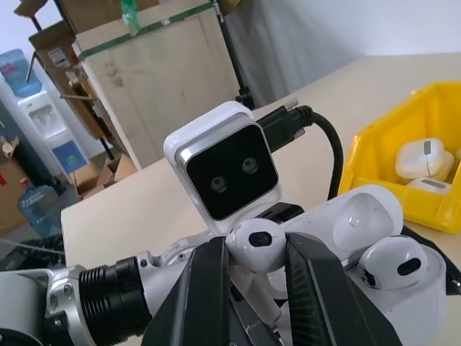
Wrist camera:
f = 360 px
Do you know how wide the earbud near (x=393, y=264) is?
About 0.022 m.
